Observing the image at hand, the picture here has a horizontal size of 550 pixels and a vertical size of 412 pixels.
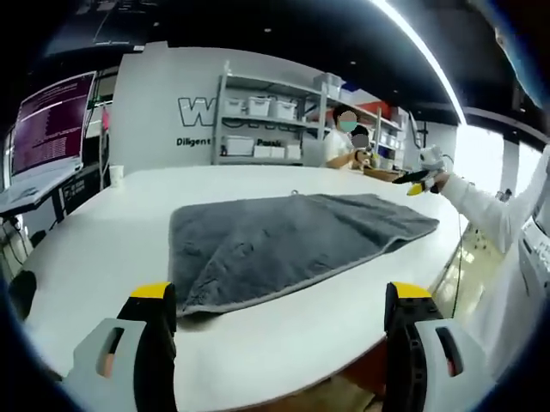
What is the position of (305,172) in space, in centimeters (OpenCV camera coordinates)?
(16.8, -20.5, 112.0)

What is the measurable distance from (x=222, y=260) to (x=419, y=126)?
6.932m

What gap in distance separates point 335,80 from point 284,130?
132.0 centimetres

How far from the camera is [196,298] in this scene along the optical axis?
0.143 m

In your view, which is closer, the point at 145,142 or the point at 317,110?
the point at 145,142

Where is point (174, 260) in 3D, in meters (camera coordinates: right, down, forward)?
(-0.141, 0.074, 0.209)

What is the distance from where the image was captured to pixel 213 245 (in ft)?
0.841

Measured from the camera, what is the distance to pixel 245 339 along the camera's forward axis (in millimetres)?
126

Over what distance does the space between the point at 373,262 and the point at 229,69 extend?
3164mm

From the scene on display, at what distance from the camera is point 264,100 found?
2.056 meters

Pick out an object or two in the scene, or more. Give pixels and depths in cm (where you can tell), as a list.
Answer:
- white table (103,241)
- white cup (118,175)
- monitor (51,121)
- person (344,142): 163.1 cm
- grey towel (284,244): 28.0 cm

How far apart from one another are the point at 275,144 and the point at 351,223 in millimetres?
2883

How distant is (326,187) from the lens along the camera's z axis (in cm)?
74.7

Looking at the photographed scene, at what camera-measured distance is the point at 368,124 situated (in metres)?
3.609

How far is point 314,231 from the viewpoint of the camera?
1.089ft

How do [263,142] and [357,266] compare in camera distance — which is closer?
[357,266]

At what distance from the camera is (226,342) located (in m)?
0.120

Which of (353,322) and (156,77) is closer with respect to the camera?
(353,322)
